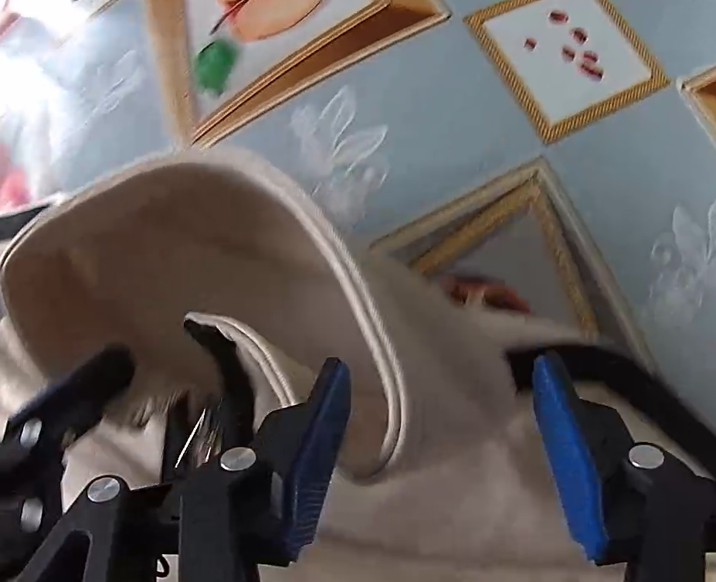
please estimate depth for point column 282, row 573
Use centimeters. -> Estimated at 15.8 cm.
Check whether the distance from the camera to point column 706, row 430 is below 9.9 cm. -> No.
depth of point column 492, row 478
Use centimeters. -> It's 15.0 cm away.
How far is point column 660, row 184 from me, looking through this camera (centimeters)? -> Depth: 15.4 cm.
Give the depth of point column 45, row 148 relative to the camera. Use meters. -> 0.222 m or so.
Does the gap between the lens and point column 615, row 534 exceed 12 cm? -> No.
